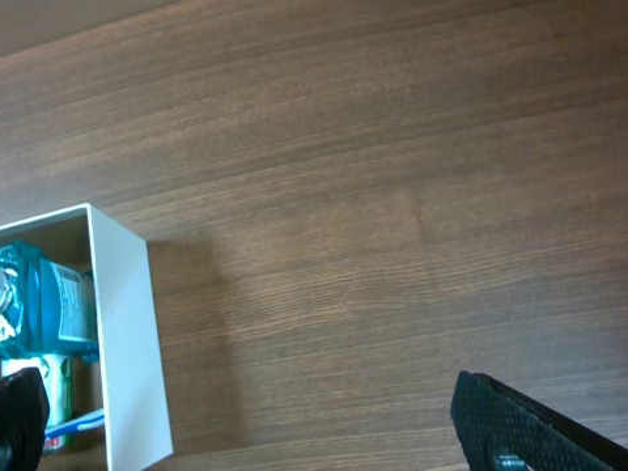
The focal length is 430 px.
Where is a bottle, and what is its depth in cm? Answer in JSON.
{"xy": [16, 292], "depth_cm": 25.5}
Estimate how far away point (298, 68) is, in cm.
43.4
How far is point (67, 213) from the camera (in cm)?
30.6
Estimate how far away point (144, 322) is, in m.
0.348
